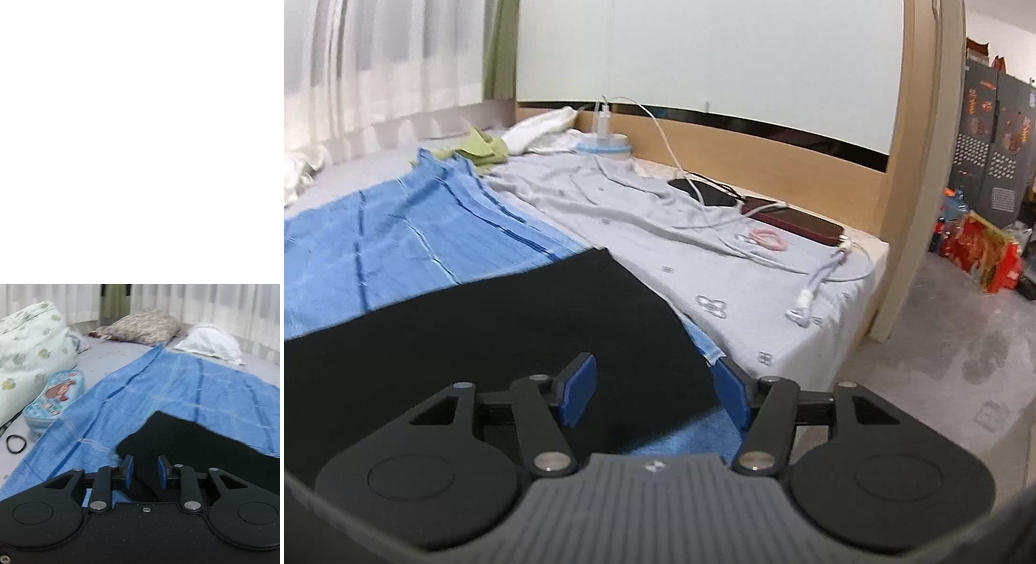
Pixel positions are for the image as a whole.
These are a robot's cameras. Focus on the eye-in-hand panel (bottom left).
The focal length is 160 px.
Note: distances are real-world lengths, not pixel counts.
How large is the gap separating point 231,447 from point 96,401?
0.307 metres

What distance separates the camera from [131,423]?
13.35 inches

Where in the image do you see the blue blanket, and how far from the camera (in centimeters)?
[147,387], 45.6 centimeters

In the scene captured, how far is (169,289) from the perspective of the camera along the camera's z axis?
1.151 m

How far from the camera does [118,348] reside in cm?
85.0

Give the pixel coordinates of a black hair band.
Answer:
(16,444)

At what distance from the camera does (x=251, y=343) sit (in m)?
1.198

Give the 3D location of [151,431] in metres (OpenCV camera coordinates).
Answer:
(0.019, 0.013, 0.276)

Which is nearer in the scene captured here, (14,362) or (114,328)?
(14,362)

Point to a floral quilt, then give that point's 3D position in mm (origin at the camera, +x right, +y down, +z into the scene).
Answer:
[15,355], at (-362, -193, 329)

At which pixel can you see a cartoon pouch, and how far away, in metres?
(56, 398), 0.317 metres

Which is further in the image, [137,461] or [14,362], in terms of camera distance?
[14,362]

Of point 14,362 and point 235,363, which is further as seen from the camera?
point 235,363

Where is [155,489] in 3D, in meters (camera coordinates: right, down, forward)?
(0.021, 0.089, 0.206)

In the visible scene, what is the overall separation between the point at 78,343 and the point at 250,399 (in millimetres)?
868

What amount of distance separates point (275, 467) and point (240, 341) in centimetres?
156.1

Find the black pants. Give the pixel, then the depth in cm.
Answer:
[201,447], 26.4 cm

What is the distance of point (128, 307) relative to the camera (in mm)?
1388

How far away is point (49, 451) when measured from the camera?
0.829ft

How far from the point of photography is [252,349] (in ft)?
4.038

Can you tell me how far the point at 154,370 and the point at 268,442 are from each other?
43.9 cm

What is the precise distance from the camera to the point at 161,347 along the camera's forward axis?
0.758 m
